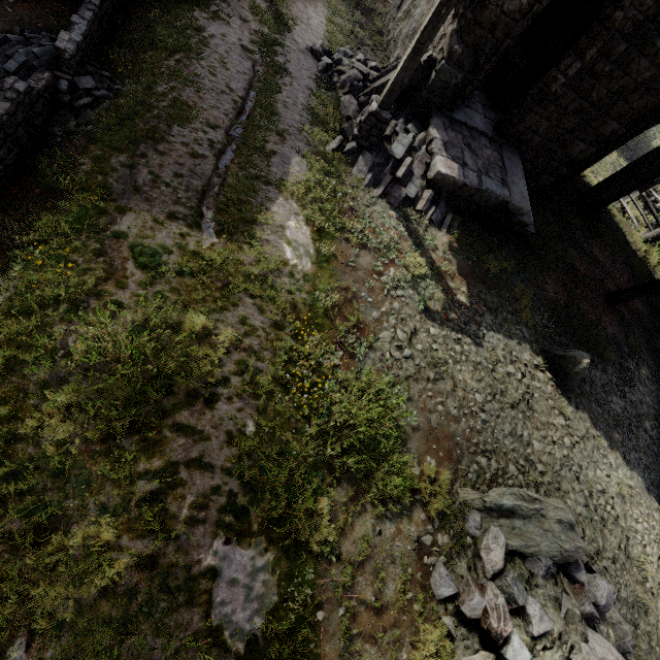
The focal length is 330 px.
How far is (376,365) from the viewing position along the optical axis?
6410mm

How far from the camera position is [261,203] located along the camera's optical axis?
6.66 m

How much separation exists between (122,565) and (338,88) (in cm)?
1142

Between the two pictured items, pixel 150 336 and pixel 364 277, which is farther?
pixel 364 277

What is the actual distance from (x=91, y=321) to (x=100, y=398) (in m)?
1.10

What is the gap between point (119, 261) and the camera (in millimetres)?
5035

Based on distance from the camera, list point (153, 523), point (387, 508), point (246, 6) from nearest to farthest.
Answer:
point (153, 523)
point (387, 508)
point (246, 6)

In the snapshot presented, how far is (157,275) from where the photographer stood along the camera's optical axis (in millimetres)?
5215

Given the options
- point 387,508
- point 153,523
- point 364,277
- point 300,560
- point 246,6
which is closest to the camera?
point 153,523

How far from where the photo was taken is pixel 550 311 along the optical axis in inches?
396

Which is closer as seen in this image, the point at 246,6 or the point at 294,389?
the point at 294,389

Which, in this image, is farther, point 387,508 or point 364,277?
point 364,277

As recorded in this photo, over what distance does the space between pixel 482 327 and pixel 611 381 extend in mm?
5476

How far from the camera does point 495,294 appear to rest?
9031mm

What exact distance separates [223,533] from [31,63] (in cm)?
806

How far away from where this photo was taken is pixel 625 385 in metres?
10.3

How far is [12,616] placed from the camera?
10.7 ft

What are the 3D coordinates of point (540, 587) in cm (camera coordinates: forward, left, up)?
(562, -359, -439)

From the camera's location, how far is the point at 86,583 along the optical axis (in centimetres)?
357

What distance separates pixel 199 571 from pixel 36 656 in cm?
152

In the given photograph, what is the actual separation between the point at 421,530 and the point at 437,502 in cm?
53

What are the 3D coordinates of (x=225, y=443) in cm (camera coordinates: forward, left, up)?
(468, 148, -161)

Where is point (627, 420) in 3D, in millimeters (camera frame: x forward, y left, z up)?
(9789, -8825, -2677)
